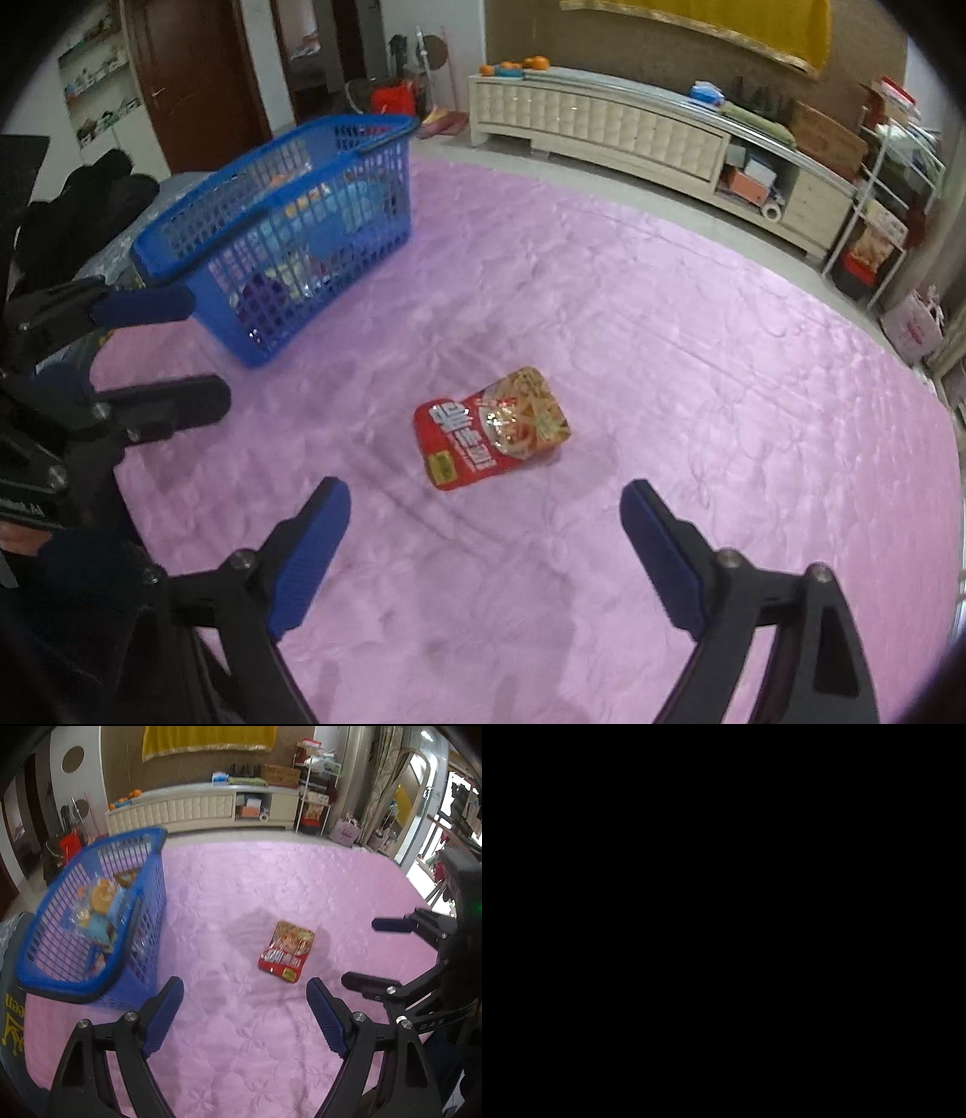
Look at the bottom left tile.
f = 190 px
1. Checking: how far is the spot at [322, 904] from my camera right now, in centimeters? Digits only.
33.3
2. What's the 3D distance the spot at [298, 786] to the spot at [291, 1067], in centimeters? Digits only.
187.2
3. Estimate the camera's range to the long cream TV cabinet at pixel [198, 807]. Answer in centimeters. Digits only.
124.8
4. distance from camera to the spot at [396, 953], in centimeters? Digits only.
27.0
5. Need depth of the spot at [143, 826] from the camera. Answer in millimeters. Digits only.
1231
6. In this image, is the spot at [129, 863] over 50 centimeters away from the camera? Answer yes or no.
no
